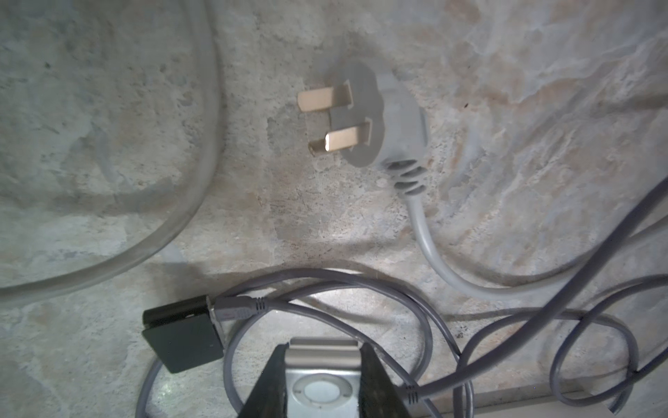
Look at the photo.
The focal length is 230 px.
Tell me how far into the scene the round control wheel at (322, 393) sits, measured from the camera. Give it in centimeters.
Somewhere near 7.8 cm.
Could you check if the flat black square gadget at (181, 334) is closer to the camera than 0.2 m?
Yes.
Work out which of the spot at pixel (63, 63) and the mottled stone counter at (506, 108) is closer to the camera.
Should be the spot at pixel (63, 63).
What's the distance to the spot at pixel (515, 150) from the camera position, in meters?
Somewhere near 0.121 m.
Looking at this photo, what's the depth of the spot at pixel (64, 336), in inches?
I'd estimate 4.7 in.
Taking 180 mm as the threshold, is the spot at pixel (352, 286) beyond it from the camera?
No.
